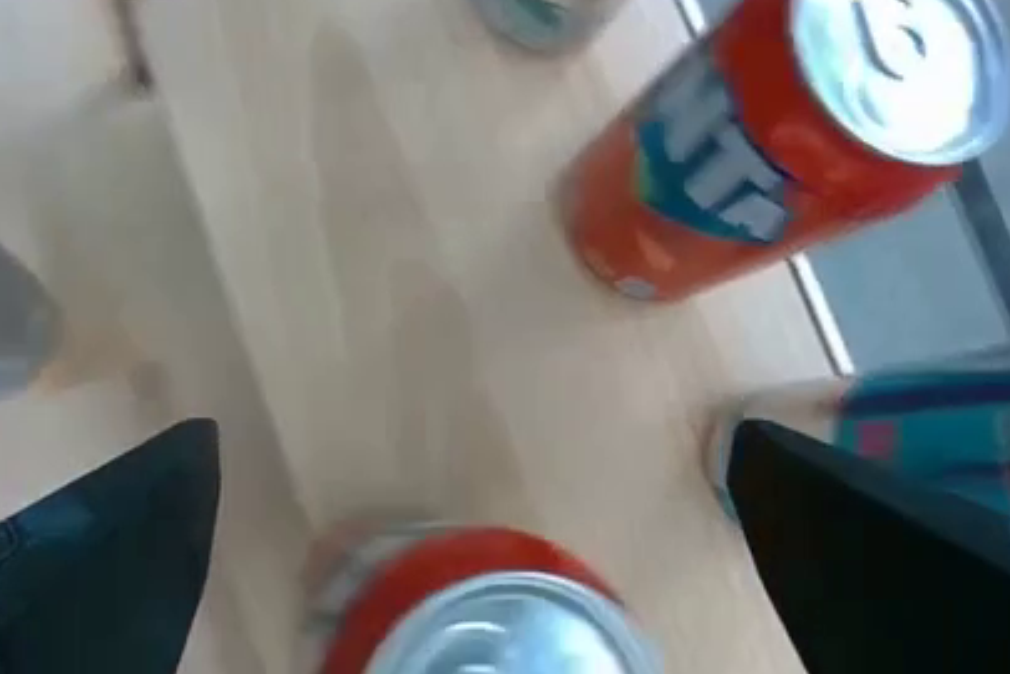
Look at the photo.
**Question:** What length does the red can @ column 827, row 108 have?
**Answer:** close to 12.6 centimetres

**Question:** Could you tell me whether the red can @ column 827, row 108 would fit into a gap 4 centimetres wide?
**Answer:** No

